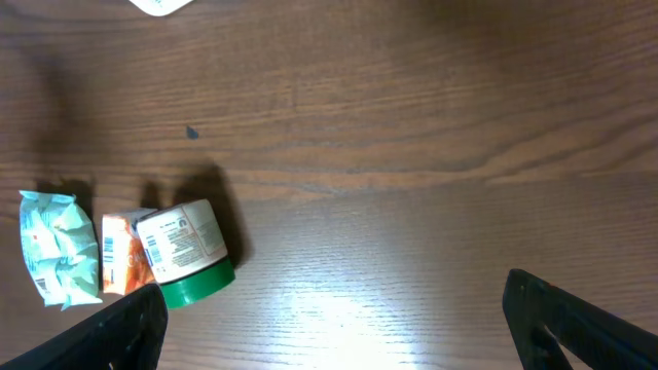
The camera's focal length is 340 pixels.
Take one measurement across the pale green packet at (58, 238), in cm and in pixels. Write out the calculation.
Actual size ≈ 12.8 cm
Endpoints: (55, 195), (64, 309)
Apparent size = √((64 − 55)² + (309 − 195)²) = 114 px
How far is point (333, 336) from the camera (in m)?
0.330
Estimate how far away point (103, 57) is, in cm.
35.4
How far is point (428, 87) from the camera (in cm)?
30.2
